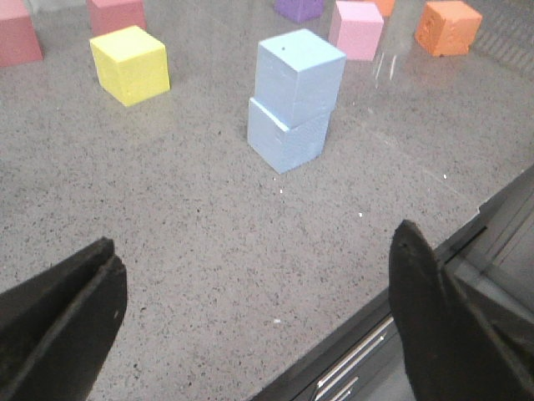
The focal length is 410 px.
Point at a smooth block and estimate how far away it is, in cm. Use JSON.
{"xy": [299, 67], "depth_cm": 34.7}
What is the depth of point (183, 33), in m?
0.627
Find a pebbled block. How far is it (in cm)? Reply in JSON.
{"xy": [286, 148], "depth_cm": 40.4}
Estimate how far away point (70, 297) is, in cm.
8.0
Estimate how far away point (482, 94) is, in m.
0.571
